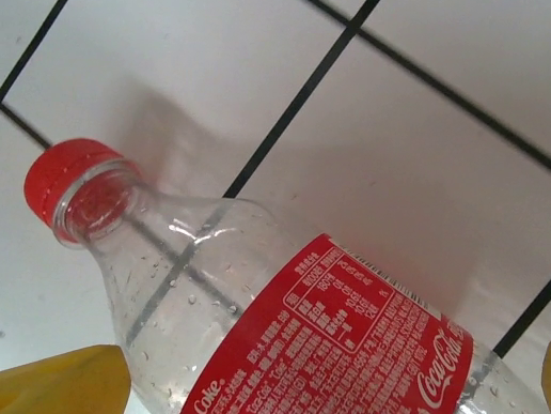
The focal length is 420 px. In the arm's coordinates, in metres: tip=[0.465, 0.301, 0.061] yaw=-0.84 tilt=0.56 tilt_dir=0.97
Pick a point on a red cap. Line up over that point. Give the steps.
Red cap: at (66, 161)
Spot straight below the gripper: (353, 325)
Offset right in the image ≈ -0.084 m
Offset up in the image ≈ 0.054 m
Image right, in the arm's axes = (cos(yaw), sin(yaw)) = (cos(-0.84), sin(-0.84)) = (0.667, -0.745)
Image up, in the arm's axes = (-sin(yaw), cos(yaw)) = (0.745, 0.667)
Move = offset right × image right + offset up × image up = -0.084 × (0.667, -0.745) + 0.054 × (0.745, 0.667) = (-0.016, 0.099) m
Target = tip + move = (0.465, 0.301) + (-0.016, 0.099) = (0.449, 0.400) m
Length of the move = √((-0.016)² + 0.099²) = 0.100 m
Lined up already (within 0.02 m)? 0.100 ≥ 0.02, so no
